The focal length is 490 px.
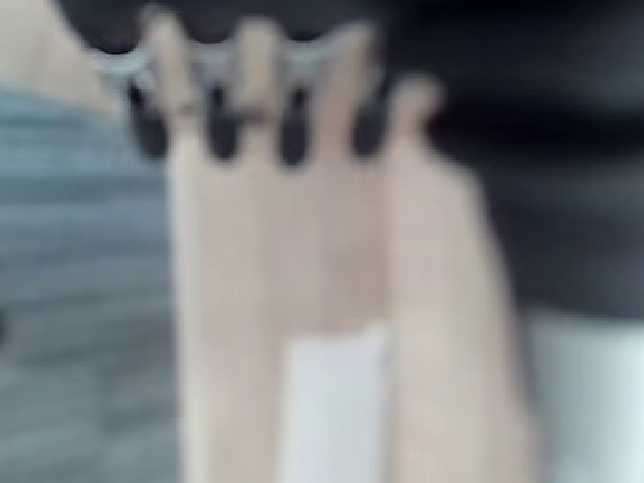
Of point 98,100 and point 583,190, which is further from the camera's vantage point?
point 98,100

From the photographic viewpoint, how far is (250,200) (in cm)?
51.7

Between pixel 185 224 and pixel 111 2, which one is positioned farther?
pixel 185 224

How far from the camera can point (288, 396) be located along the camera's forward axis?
52.2cm

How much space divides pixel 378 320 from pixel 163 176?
293 mm

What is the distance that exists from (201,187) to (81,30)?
0.409 meters

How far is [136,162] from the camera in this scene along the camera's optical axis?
0.525 m

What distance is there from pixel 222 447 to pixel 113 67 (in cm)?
46.1

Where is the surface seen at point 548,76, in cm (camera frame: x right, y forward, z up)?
(3.1, 7.7, 2.2)

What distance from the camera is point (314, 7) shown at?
0.288 feet

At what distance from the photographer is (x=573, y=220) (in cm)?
8.8

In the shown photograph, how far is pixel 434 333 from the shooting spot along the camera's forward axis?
54.0cm

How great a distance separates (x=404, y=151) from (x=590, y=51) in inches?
19.92

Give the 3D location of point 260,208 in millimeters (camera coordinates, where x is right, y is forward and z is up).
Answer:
(-65, 520, 34)

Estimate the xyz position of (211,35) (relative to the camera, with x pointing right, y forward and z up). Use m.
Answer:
(-0.023, 0.105, 0.041)

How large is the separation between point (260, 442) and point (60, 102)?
0.404 metres

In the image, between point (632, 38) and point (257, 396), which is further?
point (257, 396)

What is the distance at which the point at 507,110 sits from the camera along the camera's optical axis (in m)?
0.085

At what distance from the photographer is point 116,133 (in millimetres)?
517

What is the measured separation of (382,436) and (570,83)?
0.562m

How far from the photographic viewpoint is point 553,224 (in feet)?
0.297
